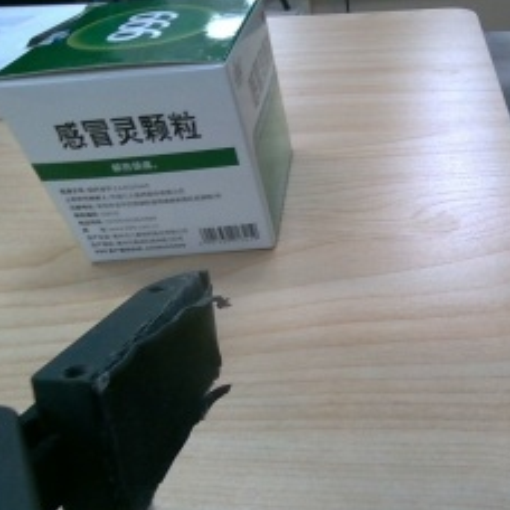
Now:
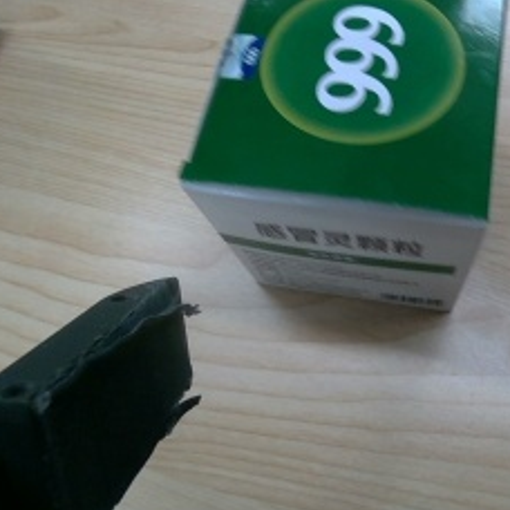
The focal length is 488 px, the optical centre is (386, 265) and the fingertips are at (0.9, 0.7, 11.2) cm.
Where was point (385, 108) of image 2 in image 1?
[156, 36]
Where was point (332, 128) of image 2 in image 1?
[115, 45]
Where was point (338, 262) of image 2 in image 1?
[142, 175]
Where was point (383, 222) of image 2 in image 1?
[150, 84]
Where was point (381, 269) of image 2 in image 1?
[180, 175]
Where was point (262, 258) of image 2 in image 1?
[80, 199]
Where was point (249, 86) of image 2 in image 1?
[55, 45]
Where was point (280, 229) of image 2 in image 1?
[77, 128]
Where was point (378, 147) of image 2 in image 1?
[147, 46]
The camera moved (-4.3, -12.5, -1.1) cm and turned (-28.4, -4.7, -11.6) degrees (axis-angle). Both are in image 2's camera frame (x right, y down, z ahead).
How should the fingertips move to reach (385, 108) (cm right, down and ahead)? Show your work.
Same point in image 1: (156, 36)
Lens distortion: small
Without the rotation = (156, 36) rotated by (28.4, 4.7, 11.6) degrees = (201, -445)
Parallax in y = -445 - 108 = -553 px
Pixels from centre = -445 - 265 = -710 px
Depth = (focal length × move down - pixels from centre × move ahead) / parallax = (488 × (-12.5) - (-710) × (-1.1)) / (-553) = (-6100 - 781) / (-553) = -6881 / (-553) = 12.4 cm
Right of the camera = (x - centre x) × depth / focal length = (385 - 386) × 12.4 / 488 = 0.0 cm
Down from the camera = (y - centre y) × depth / focal length = (108 - 265) × 12.4 / 488 = -4.0 cm
From the fingertips = (right, down, depth) - fingertips = (0.0, -4.0, 12.4) - (0.9, 0.7, 11.2) = (-0.9, -4.7, 1.2) cm
Is that point where the fingertips would close? no
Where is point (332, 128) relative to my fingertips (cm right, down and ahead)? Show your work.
Same point in image 1: (115, 45)
Lens distortion: small
Without the rotation = (115, 45) rotated by (28.4, 4.7, 11.6) degrees = (143, -434)
Parallax in y = -434 - 128 = -562 px
Pixels from centre = -434 - 265 = -699 px
Depth = (focal length × move down - pixels from centre × move ahead) / parallax = (488 × (-12.5) - (-699) × (-1.1)) / (-562) = (-6100 - 768.9) / (-562) = -6868.9 / (-562) = 12.2 cm
Right of the camera = (x - centre x) × depth / focal length = (332 - 386) × 12.2 / 488 = -1.3 cm
Down from the camera = (y - centre y) × depth / focal length = (128 - 265) × 12.2 / 488 = -3.4 cm
From the fingertips = (right, down, depth) - fingertips = (-1.3, -3.4, 12.2) - (0.9, 0.7, 11.2) = (-2.2, -4.1, 1.0) cm
Is that point where the fingertips would close? no
